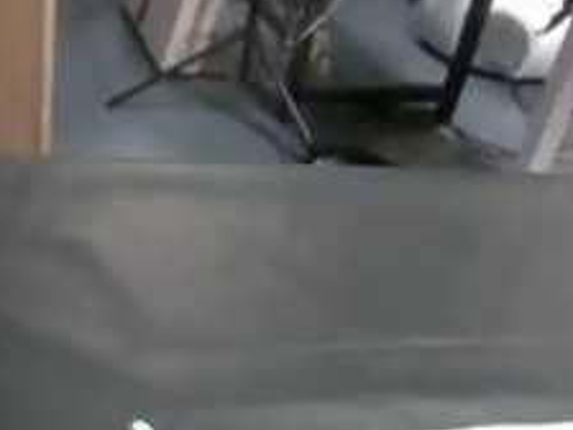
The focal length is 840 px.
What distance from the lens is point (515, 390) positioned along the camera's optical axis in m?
0.377

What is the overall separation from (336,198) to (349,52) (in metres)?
2.639

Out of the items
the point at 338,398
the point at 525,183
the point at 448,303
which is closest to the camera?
the point at 338,398

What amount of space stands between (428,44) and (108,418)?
9.856 ft

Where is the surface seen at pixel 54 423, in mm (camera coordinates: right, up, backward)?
(-86, -78, -302)

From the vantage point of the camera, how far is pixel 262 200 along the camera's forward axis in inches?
18.27

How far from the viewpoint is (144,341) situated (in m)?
0.351

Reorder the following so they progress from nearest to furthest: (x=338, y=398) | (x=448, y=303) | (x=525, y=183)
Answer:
(x=338, y=398) → (x=448, y=303) → (x=525, y=183)

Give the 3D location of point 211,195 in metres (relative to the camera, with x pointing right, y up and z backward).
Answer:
(-0.042, 0.010, -0.458)

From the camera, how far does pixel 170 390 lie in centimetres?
33.1

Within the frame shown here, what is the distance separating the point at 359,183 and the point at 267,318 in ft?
0.471

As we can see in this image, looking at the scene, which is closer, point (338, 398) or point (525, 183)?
point (338, 398)

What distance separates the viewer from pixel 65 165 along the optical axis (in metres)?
0.455

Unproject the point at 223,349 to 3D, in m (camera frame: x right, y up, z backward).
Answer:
(-0.027, -0.057, -0.357)

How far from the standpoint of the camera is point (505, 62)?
9.582 feet

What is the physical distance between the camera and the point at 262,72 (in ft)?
8.462

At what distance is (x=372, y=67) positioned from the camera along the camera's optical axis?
9.761 feet

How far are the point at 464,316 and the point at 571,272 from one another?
82mm

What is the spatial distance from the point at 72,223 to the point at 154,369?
0.109 m

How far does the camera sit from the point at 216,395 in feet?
1.096

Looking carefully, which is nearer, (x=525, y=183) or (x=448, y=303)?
(x=448, y=303)

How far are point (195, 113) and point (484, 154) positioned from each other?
0.798 m
